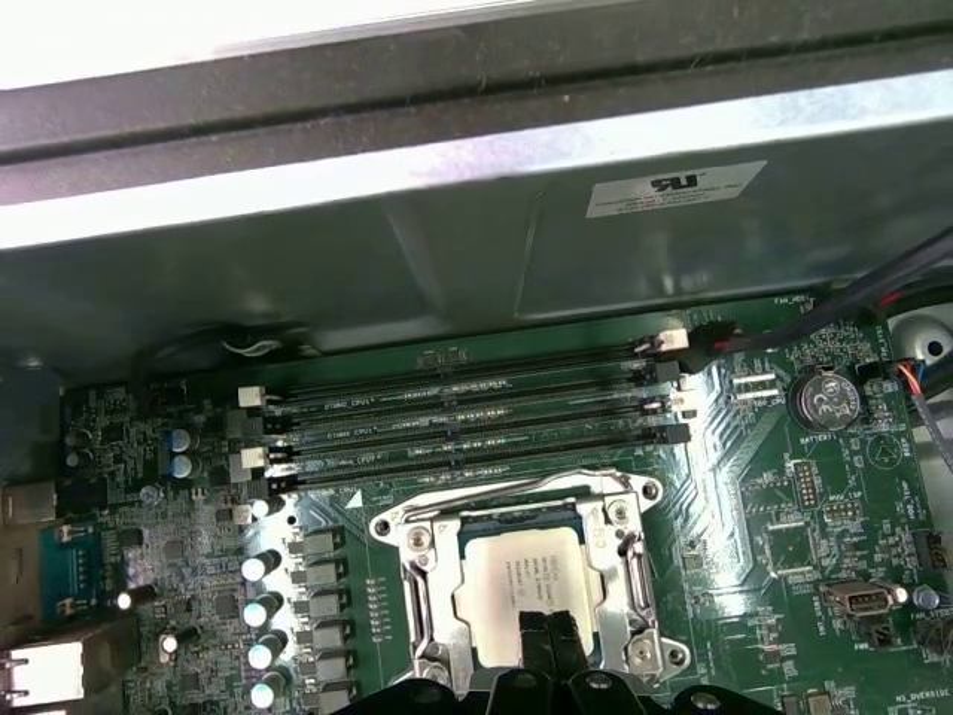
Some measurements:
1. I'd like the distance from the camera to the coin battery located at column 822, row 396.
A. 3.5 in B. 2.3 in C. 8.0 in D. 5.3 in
C
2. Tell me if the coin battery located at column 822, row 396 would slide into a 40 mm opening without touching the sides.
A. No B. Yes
B
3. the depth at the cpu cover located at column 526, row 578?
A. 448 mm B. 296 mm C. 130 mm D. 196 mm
D
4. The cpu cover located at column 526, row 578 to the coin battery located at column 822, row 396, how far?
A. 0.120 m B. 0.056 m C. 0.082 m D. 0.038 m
A
